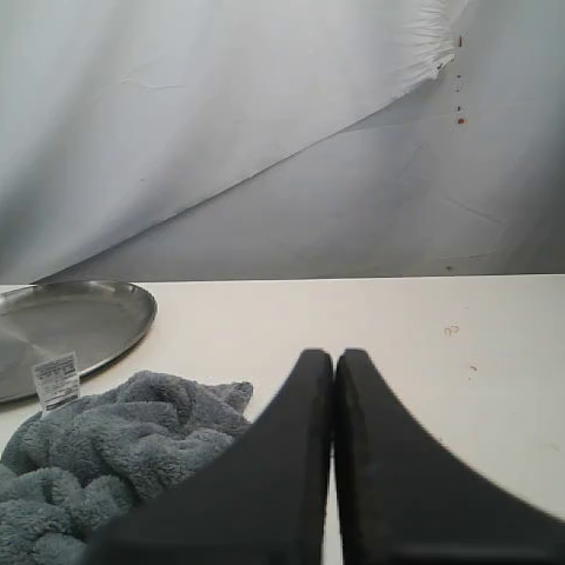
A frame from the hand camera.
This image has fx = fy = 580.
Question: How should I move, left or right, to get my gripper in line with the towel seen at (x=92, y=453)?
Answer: left

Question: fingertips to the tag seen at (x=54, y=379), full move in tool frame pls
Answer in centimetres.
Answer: 19.9 centimetres left, 16.1 centimetres down, 27.5 centimetres forward

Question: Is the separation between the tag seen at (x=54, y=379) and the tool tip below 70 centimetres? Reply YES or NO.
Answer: YES

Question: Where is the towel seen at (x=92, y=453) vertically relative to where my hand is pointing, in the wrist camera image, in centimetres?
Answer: 16.0 centimetres down

